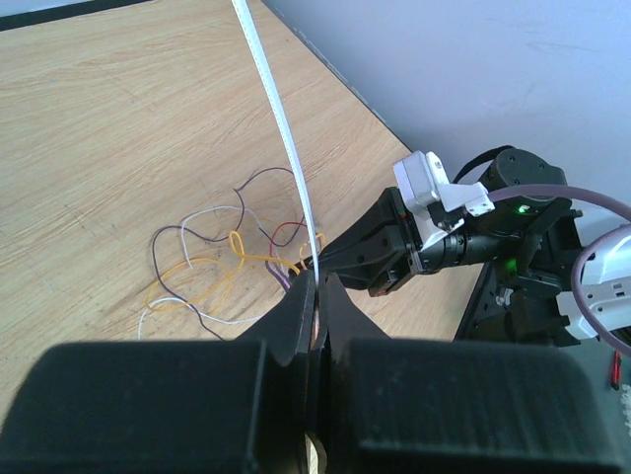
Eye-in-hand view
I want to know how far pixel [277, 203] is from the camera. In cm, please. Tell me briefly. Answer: Pixel [277, 203] has a depth from the camera of 54.3 cm.
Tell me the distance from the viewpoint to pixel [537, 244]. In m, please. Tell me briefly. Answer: Pixel [537, 244] appears at a camera distance of 0.341 m.
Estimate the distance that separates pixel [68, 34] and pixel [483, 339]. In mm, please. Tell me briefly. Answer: Straight-line distance, pixel [68, 34] to pixel [483, 339]: 715 mm.
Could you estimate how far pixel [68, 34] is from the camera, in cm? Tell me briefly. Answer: The camera is separated from pixel [68, 34] by 49.6 cm.
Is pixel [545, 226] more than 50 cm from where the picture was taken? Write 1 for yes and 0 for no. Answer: 0
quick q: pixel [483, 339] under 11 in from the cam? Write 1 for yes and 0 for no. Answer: 0
